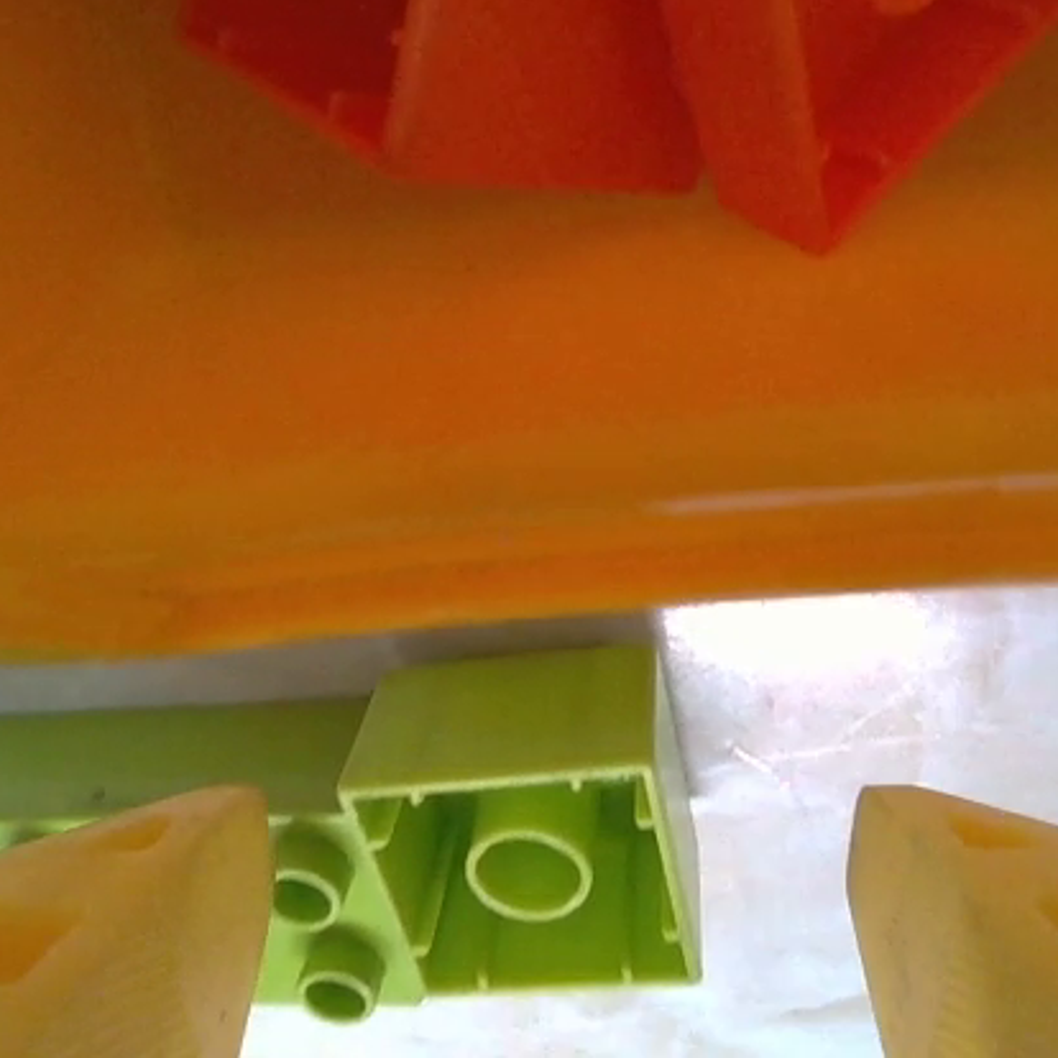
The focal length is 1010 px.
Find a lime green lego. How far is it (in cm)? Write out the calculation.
Position in the image: (512, 788)
Edges: (502, 657), (533, 988)
Span in pixels = sqrt((533 - 502)**2 + (988 - 657)**2) = 332 px
Real span ~ 3.6 cm
Distance from the camera = focal length * real span / span in pixels = 1010 * 3.6 / 332 = 11.0 cm
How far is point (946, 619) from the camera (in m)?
0.110
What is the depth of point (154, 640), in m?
0.076
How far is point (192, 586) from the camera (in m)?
0.074
